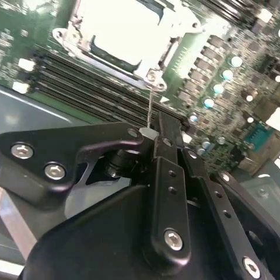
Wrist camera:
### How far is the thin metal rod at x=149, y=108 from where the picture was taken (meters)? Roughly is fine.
0.22 m

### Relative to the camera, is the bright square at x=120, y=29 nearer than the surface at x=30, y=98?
Yes

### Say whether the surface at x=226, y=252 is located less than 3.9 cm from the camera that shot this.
No

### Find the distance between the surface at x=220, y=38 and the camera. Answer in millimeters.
186 mm

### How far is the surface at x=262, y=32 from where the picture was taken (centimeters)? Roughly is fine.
19 cm

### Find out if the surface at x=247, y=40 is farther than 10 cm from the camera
Yes

